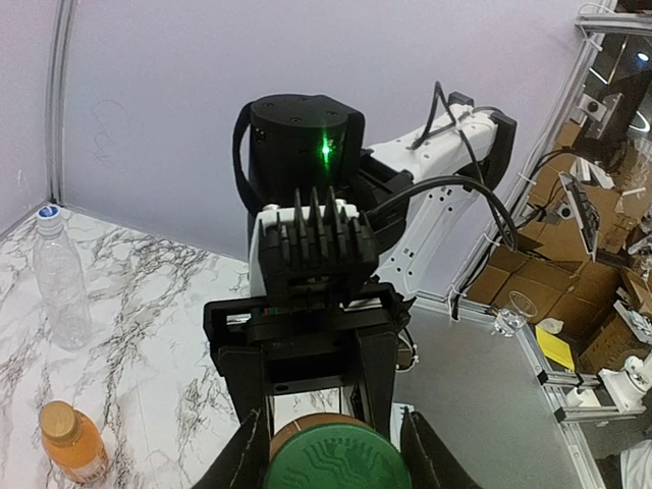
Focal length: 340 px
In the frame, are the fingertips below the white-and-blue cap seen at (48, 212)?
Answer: yes
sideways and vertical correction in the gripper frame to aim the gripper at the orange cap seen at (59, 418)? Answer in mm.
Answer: 247 millimeters to the left, 140 millimeters down
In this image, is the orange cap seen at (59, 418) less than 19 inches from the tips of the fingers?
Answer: yes
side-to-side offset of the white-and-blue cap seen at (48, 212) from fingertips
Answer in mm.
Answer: 317 millimeters to the left
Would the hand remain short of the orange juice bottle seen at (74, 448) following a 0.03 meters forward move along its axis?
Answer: yes
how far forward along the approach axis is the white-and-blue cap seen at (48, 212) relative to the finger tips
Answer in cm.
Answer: about 21.9 centimeters
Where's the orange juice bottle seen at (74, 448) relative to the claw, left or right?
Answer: left
